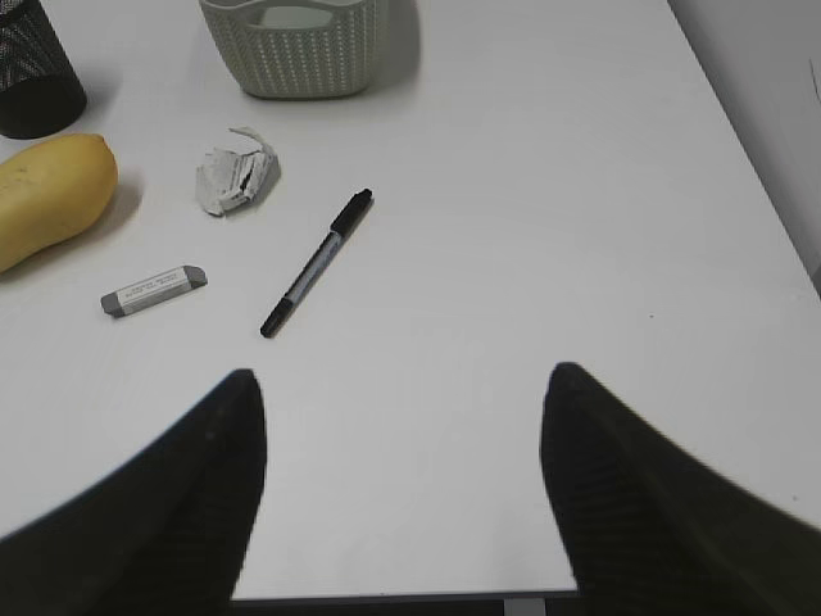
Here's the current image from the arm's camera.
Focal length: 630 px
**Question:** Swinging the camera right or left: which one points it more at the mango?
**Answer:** Left.

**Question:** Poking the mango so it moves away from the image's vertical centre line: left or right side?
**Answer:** Right.

